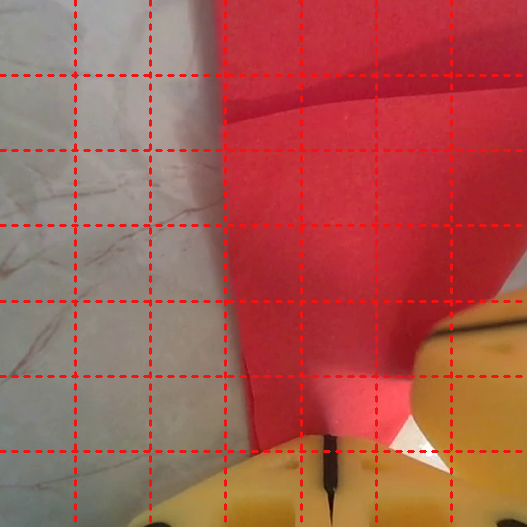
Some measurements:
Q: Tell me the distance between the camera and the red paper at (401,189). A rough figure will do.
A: 8 cm
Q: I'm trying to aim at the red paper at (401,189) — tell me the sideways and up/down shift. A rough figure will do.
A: 1 cm right, then 5 cm up
